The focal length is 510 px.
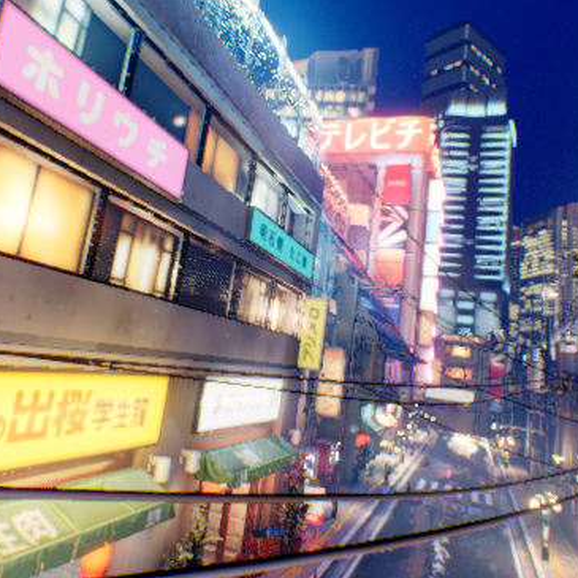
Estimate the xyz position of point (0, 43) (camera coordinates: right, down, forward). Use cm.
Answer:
(-354, -302, 585)

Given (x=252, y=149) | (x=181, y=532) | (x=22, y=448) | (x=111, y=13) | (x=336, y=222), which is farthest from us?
(x=336, y=222)

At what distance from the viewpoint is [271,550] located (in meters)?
15.8

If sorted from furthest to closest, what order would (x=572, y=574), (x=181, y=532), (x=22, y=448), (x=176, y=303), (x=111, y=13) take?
(x=572, y=574)
(x=181, y=532)
(x=176, y=303)
(x=111, y=13)
(x=22, y=448)

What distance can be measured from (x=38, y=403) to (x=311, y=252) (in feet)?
40.1

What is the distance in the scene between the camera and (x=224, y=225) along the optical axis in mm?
12068

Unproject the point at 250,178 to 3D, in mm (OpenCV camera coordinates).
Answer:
(-1065, -3087, 13622)

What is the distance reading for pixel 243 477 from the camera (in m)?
12.6

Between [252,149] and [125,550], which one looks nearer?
[125,550]

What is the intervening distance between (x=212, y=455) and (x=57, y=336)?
20.4 feet

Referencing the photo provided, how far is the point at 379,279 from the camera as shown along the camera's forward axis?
166 ft

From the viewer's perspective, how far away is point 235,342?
13213 millimetres

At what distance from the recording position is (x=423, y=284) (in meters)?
51.9

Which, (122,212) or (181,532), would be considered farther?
(181,532)

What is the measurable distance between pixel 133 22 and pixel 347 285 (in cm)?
2327

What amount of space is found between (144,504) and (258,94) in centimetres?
1005

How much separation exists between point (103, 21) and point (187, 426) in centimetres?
861

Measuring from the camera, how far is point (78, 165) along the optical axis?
7.45m

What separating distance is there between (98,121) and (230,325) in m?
6.51

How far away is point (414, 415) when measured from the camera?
189 feet

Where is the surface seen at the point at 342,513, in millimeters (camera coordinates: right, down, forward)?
(2192, 9292, 22186)

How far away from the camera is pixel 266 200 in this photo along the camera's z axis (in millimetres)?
15973

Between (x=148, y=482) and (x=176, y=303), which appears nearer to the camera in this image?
(x=148, y=482)
